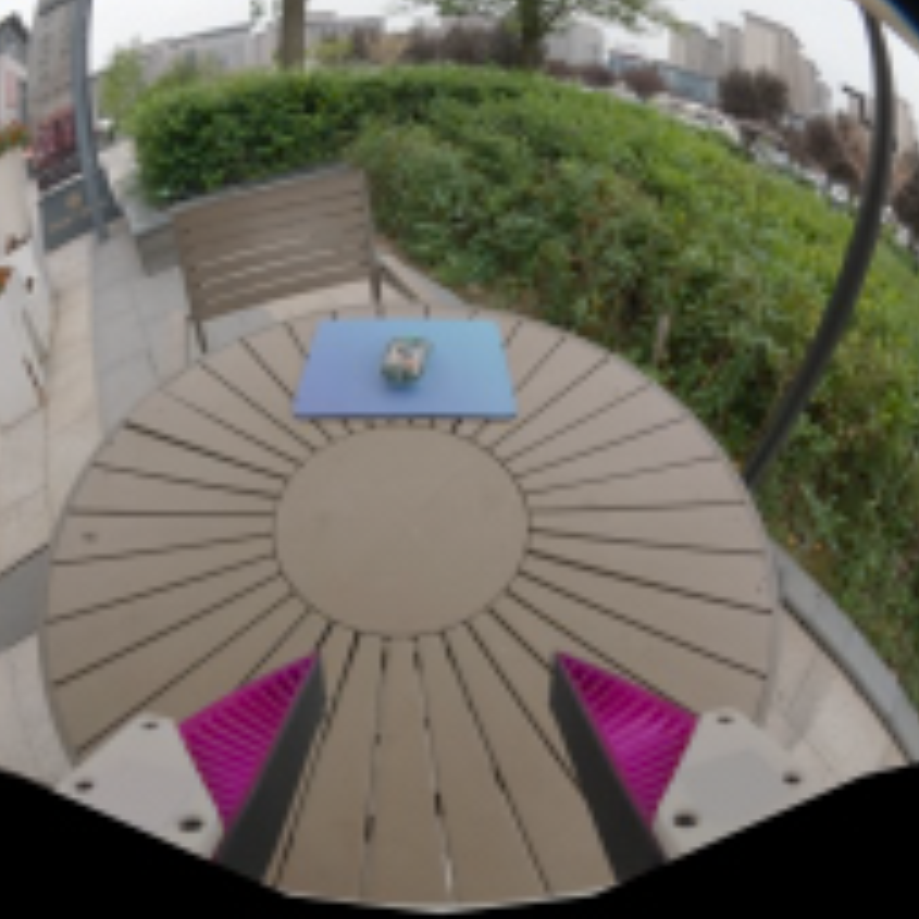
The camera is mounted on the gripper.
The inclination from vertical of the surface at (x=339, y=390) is 89 degrees.
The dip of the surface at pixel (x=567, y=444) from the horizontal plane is 0 degrees.
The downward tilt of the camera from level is 48 degrees.
